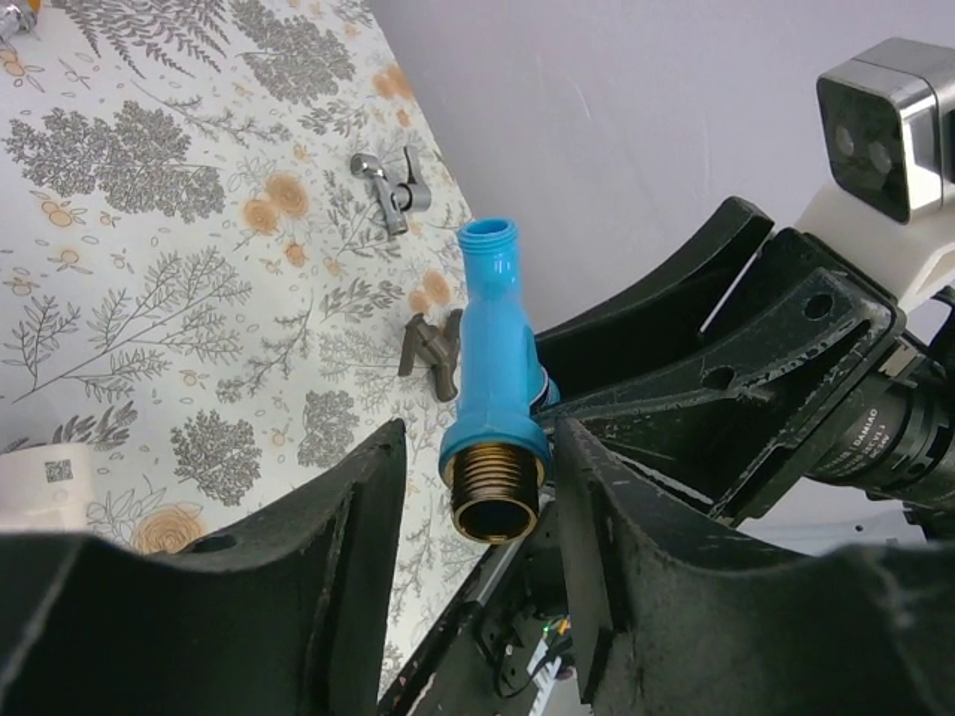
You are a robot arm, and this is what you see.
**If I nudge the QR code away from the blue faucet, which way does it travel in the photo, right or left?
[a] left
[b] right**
a

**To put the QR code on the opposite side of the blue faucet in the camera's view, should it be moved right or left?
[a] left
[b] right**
b

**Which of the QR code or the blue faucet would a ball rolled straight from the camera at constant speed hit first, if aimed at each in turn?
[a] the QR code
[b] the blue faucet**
b

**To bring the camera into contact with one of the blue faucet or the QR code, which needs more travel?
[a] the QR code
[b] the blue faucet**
a

